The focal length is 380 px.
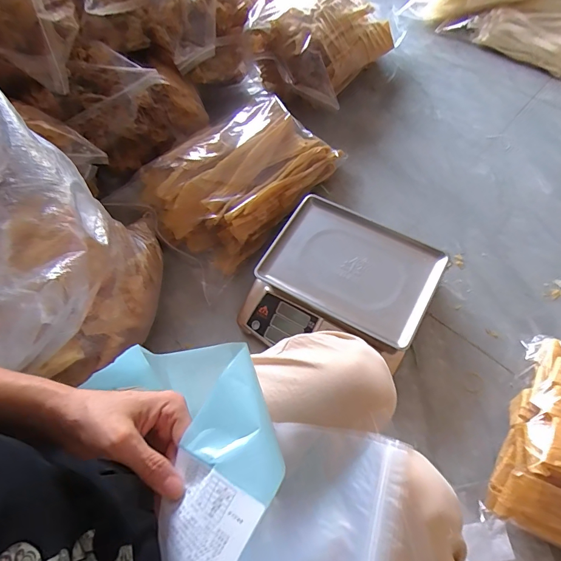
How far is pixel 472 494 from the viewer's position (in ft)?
2.209

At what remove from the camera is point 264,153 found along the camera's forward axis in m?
0.873

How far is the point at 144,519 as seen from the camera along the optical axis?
0.345 metres

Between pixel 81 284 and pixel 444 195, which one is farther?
pixel 444 195

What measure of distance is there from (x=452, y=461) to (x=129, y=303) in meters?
0.661

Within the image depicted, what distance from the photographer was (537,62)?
1.082m

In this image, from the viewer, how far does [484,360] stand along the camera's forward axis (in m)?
0.781

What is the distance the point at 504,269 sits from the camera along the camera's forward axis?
2.836 ft

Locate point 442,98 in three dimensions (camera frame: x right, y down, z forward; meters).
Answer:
(0.447, -0.503, 1.055)

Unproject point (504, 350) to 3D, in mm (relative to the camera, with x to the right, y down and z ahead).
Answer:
(459, 144, 784)

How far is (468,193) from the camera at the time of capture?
37.36 inches

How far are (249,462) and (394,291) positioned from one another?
545mm

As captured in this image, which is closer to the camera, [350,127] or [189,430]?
[189,430]

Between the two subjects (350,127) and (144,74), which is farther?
(350,127)

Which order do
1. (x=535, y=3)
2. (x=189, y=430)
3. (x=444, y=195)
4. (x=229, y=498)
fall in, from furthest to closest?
1. (x=535, y=3)
2. (x=444, y=195)
3. (x=189, y=430)
4. (x=229, y=498)

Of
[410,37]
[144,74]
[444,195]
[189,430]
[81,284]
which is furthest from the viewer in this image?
[410,37]

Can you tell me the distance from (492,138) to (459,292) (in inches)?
18.28

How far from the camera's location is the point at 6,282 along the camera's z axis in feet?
1.468

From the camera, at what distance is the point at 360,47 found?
100.3 centimetres

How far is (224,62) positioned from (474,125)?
2.223 feet

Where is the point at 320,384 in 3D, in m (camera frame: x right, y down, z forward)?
(0.039, 0.100, 0.371)

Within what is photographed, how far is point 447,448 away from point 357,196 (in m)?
0.589

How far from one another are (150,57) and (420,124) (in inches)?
27.96
